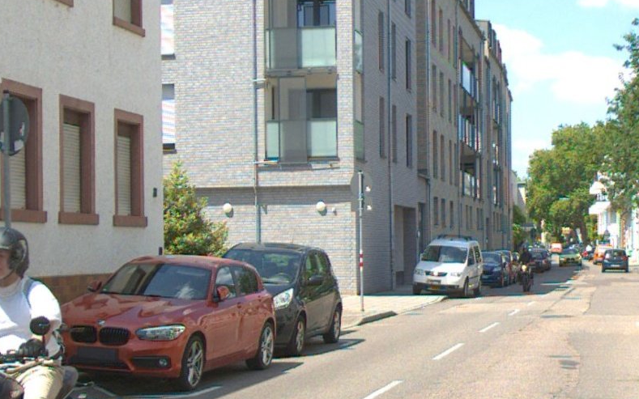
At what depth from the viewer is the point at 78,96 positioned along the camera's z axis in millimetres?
20461

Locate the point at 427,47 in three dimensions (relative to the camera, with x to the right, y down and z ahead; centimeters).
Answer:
(473, -632, 5711)

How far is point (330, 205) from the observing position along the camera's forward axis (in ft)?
134

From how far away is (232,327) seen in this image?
16.3 meters

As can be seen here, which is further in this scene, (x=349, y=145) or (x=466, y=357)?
(x=349, y=145)

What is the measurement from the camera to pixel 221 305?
1588 cm

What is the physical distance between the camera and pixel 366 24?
4286cm

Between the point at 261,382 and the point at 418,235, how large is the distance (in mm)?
38646

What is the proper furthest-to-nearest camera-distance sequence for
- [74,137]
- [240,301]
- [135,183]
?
[135,183], [74,137], [240,301]

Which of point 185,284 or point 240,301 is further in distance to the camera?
point 185,284

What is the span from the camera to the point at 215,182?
1635 inches

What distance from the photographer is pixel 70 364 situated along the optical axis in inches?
297

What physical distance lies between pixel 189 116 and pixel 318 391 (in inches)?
1125

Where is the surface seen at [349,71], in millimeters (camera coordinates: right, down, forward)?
(954, -3786, 40731)

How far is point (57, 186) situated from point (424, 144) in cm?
3806

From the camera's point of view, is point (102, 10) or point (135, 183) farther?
point (135, 183)

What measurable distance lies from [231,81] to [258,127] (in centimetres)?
165

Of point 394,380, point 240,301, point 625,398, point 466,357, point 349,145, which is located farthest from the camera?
point 349,145

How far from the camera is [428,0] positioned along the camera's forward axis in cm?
5814

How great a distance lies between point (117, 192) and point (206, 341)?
699cm

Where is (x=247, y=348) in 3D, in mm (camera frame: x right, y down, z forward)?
(-924, 1839, 17041)

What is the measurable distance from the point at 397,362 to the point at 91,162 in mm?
6507

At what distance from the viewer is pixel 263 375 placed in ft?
52.9
